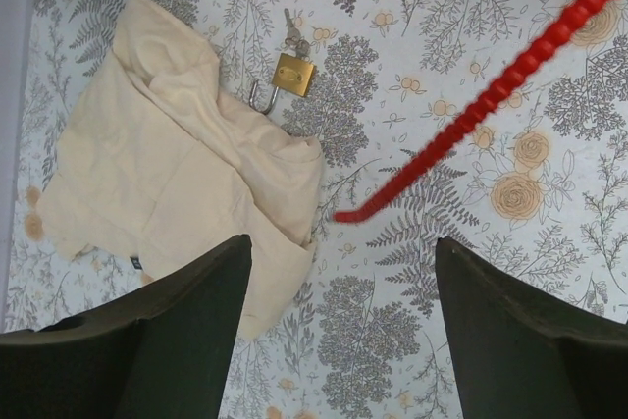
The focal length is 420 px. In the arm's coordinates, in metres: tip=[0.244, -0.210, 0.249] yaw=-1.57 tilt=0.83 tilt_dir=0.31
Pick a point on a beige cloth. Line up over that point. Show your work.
Beige cloth: pixel (183, 174)
Spot straight below the gripper: (433, 185)
Offset right in the image ≈ -0.224 m
Offset up in the image ≈ 0.009 m
Image right, in the arm's axes = (cos(yaw), sin(yaw)) = (cos(-1.57), sin(-1.57)) = (0.001, -1.000)
Image up, in the arm's axes = (-sin(yaw), cos(yaw)) = (1.000, 0.001)
Move = offset right · image right + offset up · image up = -0.224 · (0.001, -1.000) + 0.009 · (1.000, 0.001) = (0.009, 0.224) m
New position = tip + move = (0.244, -0.210) + (0.009, 0.224) = (0.253, 0.014) m
Distance to move = √(0.009² + 0.224²) = 0.224 m
Lined up already (within 0.02 m)? 0.224 ≥ 0.02, so no
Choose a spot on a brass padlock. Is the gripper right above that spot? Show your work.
Brass padlock: pixel (293, 71)
Spot straight below the gripper: (433, 185)
Offset right in the image ≈ -0.128 m
Offset up in the image ≈ 0.105 m
Image right, in the arm's axes = (cos(yaw), sin(yaw)) = (cos(-1.57), sin(-1.57)) = (0.001, -1.000)
Image up, in the arm's axes = (-sin(yaw), cos(yaw)) = (1.000, 0.001)
Move = offset right · image right + offset up · image up = -0.128 · (0.001, -1.000) + 0.105 · (1.000, 0.001) = (0.105, 0.128) m
New position = tip + move = (0.244, -0.210) + (0.105, 0.128) = (0.349, -0.082) m
Distance to move = √(0.105² + 0.128²) = 0.166 m
Lined up (within 0.02 m)? 0.166 ≥ 0.02, so no
